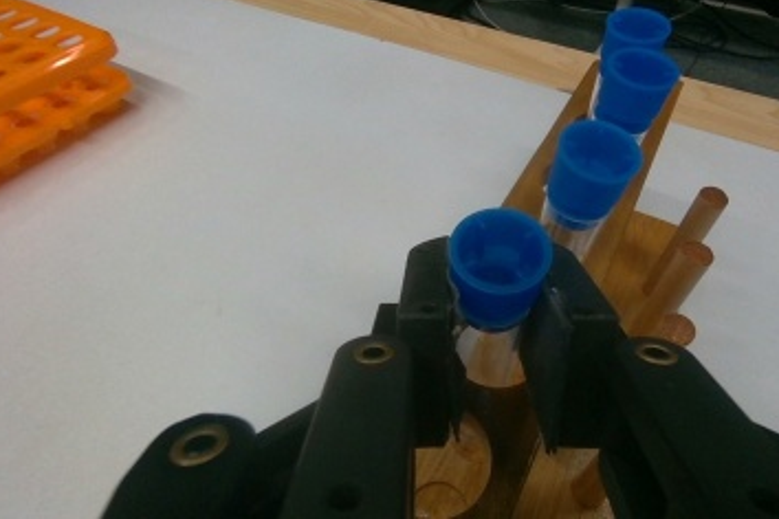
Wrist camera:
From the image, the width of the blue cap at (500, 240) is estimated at 1.7 cm.
